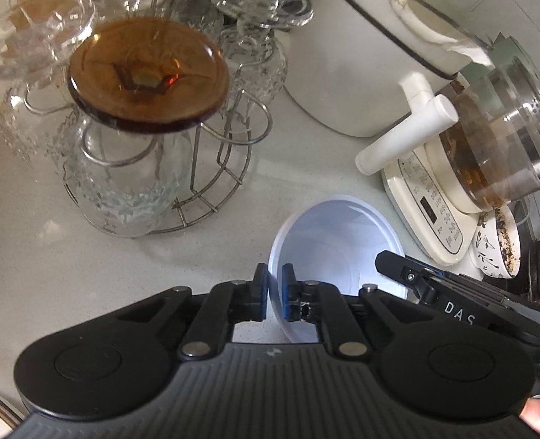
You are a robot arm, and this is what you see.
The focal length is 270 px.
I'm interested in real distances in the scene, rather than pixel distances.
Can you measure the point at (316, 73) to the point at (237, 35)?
Approx. 11.9 centimeters.
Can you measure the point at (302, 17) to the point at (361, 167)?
Approx. 15.8 centimeters.
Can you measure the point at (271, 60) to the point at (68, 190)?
Approx. 18.0 centimeters.
